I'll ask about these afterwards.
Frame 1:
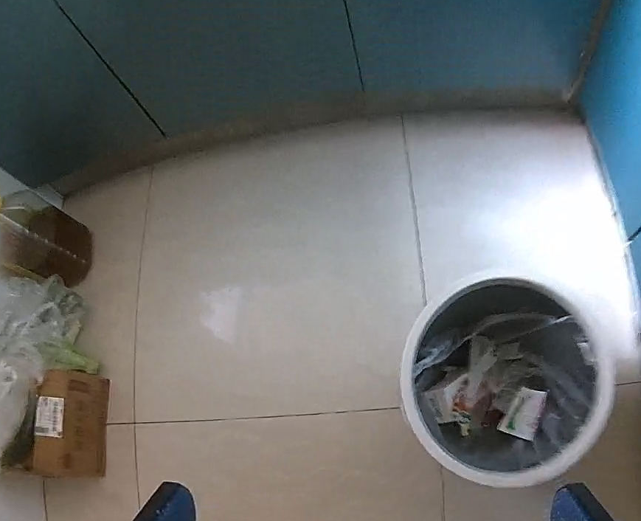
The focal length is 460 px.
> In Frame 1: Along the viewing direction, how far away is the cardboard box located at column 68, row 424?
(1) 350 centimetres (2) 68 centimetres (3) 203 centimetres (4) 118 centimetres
(2) 68 centimetres
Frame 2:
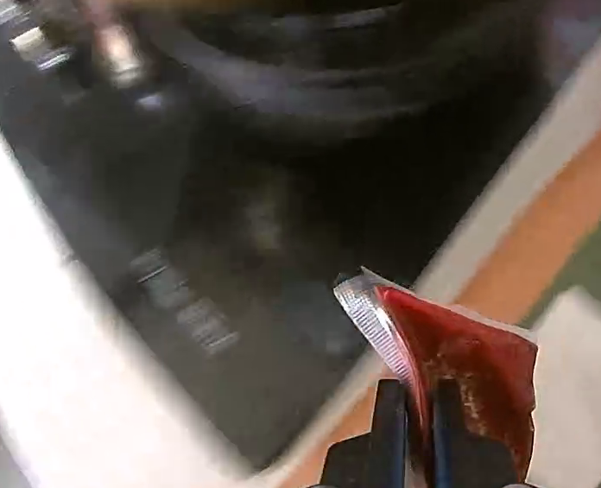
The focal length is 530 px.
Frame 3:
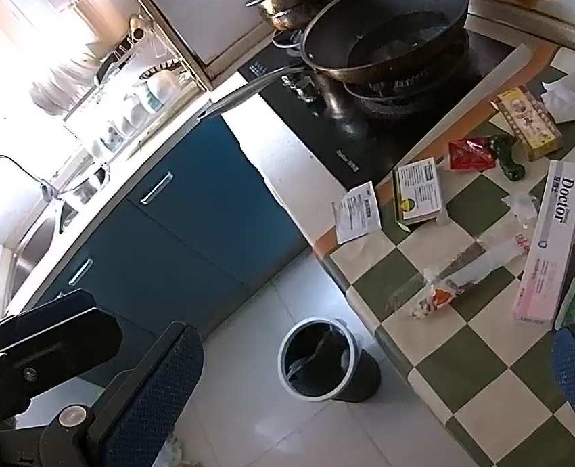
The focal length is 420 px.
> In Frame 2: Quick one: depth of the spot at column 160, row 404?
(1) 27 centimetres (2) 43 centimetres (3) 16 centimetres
(1) 27 centimetres
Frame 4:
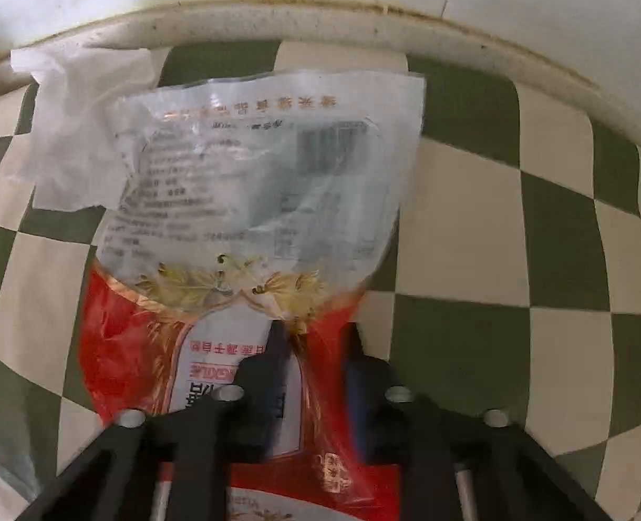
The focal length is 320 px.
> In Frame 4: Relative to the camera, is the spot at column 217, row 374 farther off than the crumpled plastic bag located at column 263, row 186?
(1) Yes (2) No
(2) No
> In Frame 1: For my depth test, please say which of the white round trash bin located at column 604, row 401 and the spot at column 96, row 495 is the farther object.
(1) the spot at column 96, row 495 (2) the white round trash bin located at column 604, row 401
(1) the spot at column 96, row 495
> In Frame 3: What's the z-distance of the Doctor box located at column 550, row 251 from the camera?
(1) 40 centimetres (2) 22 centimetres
(1) 40 centimetres
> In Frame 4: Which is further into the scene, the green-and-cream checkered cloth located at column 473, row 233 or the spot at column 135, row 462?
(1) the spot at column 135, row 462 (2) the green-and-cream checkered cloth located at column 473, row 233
(2) the green-and-cream checkered cloth located at column 473, row 233
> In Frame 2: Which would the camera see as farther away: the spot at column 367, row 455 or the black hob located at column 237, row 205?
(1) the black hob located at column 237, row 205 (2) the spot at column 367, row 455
(1) the black hob located at column 237, row 205
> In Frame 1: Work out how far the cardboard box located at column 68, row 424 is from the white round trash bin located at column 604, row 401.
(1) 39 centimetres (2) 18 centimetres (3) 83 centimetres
(3) 83 centimetres
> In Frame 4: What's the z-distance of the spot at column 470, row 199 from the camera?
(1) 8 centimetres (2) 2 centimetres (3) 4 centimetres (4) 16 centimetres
(4) 16 centimetres
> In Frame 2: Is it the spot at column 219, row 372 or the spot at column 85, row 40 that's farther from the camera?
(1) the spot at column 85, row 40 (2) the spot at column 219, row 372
(1) the spot at column 85, row 40
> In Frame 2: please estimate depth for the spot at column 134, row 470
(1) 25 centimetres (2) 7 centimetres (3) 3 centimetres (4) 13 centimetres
(1) 25 centimetres
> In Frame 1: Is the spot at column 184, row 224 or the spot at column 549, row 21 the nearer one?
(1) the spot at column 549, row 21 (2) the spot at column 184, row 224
(1) the spot at column 549, row 21
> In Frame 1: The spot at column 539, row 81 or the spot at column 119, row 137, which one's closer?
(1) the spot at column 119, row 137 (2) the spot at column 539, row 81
(2) the spot at column 539, row 81
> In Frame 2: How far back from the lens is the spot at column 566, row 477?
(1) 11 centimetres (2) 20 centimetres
(2) 20 centimetres
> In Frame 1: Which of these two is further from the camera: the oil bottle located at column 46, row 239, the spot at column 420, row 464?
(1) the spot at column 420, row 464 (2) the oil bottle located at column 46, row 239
(2) the oil bottle located at column 46, row 239
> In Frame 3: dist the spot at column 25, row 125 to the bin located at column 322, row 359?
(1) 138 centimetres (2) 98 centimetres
(1) 138 centimetres
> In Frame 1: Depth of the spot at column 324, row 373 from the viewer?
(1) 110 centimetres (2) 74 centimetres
(2) 74 centimetres
